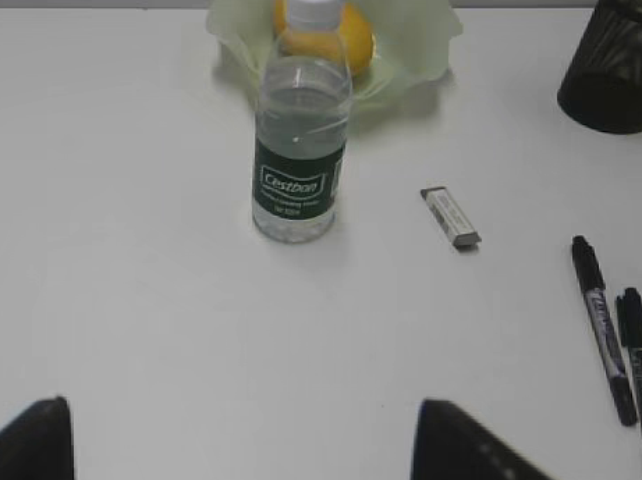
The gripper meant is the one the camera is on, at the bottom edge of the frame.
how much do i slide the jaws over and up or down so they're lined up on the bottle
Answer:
41 millimeters to the right, then 22 millimeters up
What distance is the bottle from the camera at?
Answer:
398 millimeters
